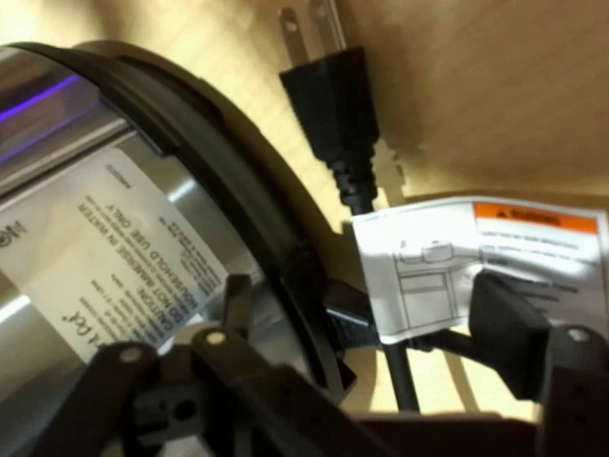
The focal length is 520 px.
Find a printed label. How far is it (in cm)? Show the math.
Position in the image: (105, 246)
Endpoints: (41, 188), (173, 331)
Span in the image = √((173 - 41)² + (331 - 188)²) = 195 px
Physical span ≈ 6.0 cm
Distance = focal length · physical span / span in the image = 520 · 6.0 / 195 = 16.0 cm
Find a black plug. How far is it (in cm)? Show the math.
Position in the image: (335, 101)
Endpoints: (295, 114), (371, 100)
Span in the image = √((371 - 295)² + (114 - 100)²) = 77 px
Physical span ≈ 2.5 cm
Distance = focal length · physical span / span in the image = 520 · 2.5 / 77 = 16.9 cm
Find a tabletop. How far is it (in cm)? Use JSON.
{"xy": [557, 104], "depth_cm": 13.7}
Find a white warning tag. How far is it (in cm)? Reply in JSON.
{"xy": [445, 241], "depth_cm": 16.5}
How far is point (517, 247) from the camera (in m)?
0.157
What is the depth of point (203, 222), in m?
0.177
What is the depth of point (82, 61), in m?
0.198
